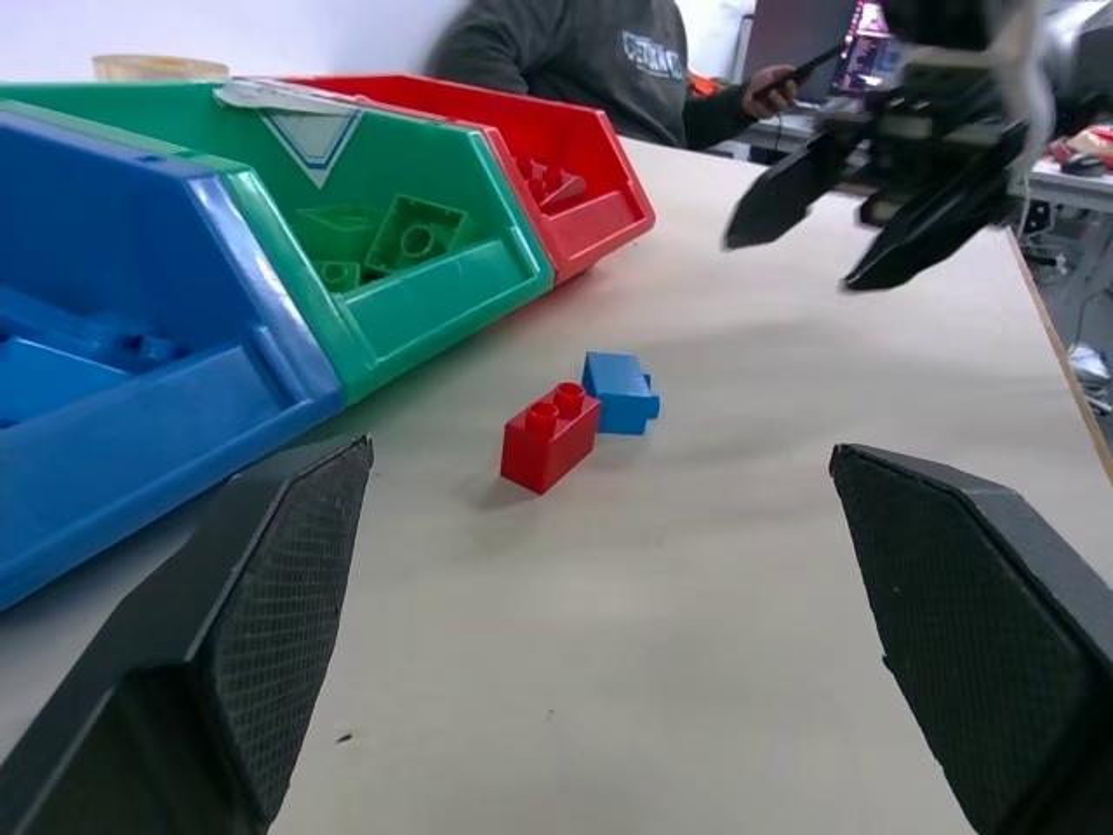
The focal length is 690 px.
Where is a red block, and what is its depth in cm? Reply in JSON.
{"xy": [550, 435], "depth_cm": 21.0}
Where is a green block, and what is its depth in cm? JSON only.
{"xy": [379, 329], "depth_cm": 21.5}
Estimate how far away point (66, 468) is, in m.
0.137
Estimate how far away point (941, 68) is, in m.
0.263
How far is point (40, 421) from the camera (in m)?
0.138
